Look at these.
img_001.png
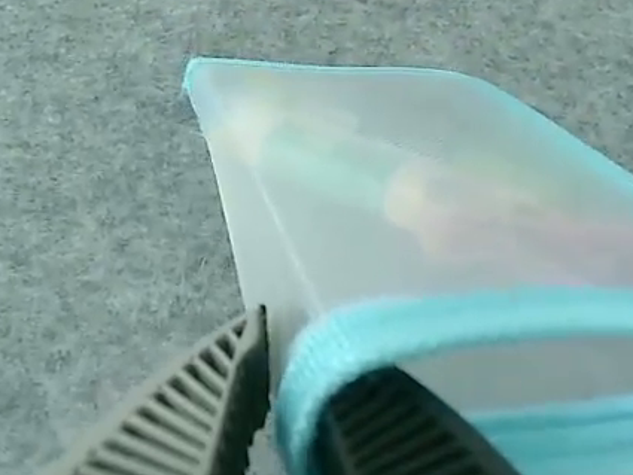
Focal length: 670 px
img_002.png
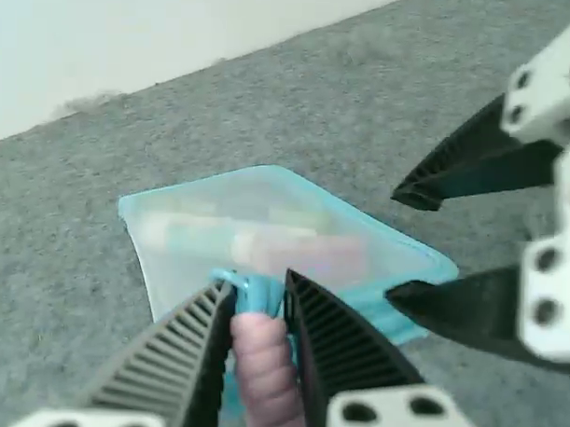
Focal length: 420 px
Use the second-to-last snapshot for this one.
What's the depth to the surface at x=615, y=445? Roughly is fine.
5 inches
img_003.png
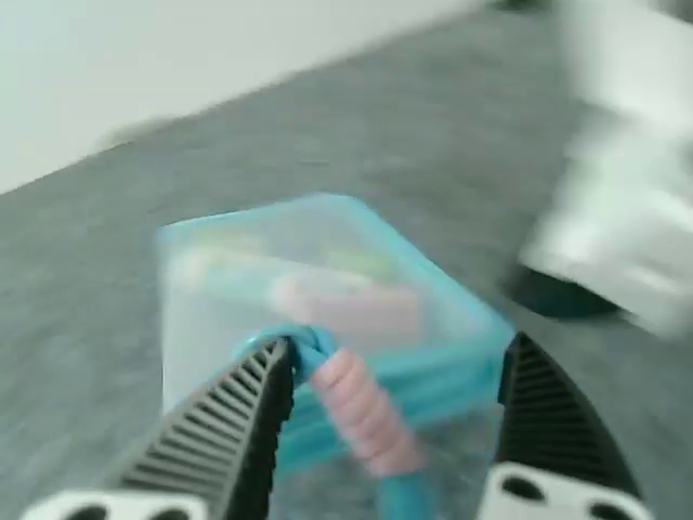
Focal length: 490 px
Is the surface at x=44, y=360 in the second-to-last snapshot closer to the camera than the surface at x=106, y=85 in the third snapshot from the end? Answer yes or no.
yes
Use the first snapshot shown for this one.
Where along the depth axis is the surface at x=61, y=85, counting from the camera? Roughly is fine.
11 inches
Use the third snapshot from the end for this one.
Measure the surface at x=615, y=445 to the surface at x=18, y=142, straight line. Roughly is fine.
10 inches
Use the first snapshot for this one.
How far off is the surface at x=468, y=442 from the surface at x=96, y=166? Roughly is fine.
9 inches
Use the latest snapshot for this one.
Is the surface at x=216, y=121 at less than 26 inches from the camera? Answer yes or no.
yes
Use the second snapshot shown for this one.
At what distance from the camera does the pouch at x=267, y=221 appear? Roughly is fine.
11 inches
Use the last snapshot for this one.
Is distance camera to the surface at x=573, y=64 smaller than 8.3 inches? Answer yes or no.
no
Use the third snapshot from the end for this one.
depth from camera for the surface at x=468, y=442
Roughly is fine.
3 inches
